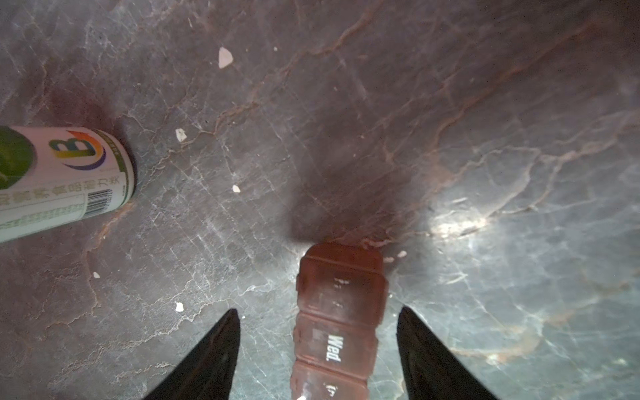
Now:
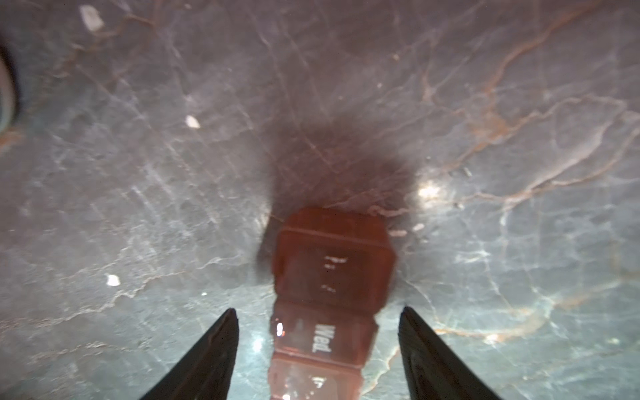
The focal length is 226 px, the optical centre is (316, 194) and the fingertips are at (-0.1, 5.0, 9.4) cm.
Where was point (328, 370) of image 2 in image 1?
[339, 379]
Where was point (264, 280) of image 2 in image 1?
[288, 304]
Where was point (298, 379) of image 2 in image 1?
[314, 386]
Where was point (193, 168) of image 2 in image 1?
[236, 219]
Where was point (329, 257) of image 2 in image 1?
[337, 279]
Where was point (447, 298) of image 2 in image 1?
[441, 317]
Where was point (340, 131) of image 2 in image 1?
[332, 187]
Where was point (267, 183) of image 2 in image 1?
[286, 226]
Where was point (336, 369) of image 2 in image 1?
[346, 379]
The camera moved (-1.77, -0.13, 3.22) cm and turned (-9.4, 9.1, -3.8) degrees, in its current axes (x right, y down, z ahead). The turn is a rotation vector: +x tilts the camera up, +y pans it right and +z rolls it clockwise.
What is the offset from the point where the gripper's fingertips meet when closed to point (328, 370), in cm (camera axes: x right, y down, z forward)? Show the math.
In image 1: (339, 379)
Lens distortion: small
Corrected for the turn = (339, 379) rotated by (9.4, -9.1, 3.8) degrees = (293, 324)
Disparity in y = 324 - 370 = -46 px
Pixels from centre = 324 - 194 = 130 px
Depth = (focal length * move down - pixels from centre * move ahead) / disparity = (226 * (-0.13) - 130 * 3.22) / (-46) = (-29.38 - 418.6) / (-46) = -447.98 / (-46) = 9.7 cm
Right of the camera ~ 0.5 cm
Down from the camera ~ 7.1 cm
Offset = (right, down, depth) - fingertips = (0.5, 7.1, 9.7) - (-0.1, 5.0, 9.4) = (0.6, 2.1, 0.3) cm
Between the fingers? no
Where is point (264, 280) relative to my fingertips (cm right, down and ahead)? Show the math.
In image 1: (288, 304)
Lens distortion: small, but non-square pixels can throw off triangulation
Estimated depth ~ 11.0 cm
Right of the camera ~ -2.5 cm
Down from the camera ~ 4.0 cm
Offset = (right, down, depth) - fingertips = (-2.5, 4.0, 11.0) - (-0.1, 5.0, 9.4) = (-2.4, -1.0, 1.6) cm
Between the fingers? no
